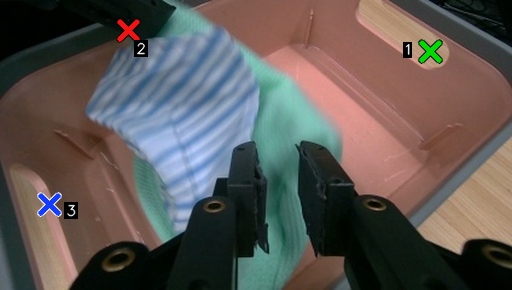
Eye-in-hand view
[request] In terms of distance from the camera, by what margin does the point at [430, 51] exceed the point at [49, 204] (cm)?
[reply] About 5.9cm.
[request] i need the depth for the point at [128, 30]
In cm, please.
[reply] 10.3cm from the camera.
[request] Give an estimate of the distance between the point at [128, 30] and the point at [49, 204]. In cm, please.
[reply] I get 11.1cm.
